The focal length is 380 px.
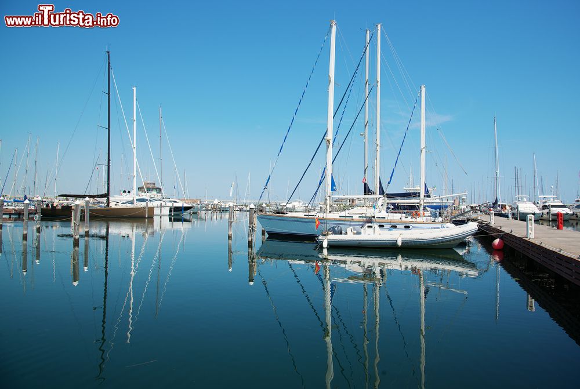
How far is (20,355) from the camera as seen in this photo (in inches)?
304

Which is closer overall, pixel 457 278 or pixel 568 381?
pixel 568 381

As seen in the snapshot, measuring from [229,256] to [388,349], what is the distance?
13.0 meters

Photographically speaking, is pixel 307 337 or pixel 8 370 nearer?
pixel 8 370

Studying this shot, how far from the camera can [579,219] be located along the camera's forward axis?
56.1 meters

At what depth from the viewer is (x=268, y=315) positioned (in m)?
10.9

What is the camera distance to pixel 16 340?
8.48 m

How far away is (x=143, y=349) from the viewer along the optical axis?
814cm

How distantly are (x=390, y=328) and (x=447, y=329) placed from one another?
148 cm

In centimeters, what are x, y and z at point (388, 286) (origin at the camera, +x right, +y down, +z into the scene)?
(376, 349, 1441)

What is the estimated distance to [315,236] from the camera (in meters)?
27.9

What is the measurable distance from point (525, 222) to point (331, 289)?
3359 cm

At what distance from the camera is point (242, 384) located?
672 centimetres

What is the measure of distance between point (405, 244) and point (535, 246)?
23.5 feet

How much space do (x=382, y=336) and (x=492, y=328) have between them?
306 cm

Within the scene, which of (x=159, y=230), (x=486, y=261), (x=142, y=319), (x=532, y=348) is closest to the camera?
(x=532, y=348)

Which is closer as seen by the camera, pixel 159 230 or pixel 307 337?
pixel 307 337

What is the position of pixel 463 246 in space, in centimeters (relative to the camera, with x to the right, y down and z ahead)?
(1227, 366, 2684)

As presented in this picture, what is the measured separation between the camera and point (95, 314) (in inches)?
415

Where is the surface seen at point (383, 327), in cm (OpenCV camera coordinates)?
(243, 344, 982)

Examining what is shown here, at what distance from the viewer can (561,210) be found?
184 feet

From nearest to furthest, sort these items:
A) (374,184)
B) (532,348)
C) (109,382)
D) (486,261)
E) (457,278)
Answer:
(109,382) < (532,348) < (457,278) < (486,261) < (374,184)

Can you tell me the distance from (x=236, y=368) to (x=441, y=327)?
5.62 m
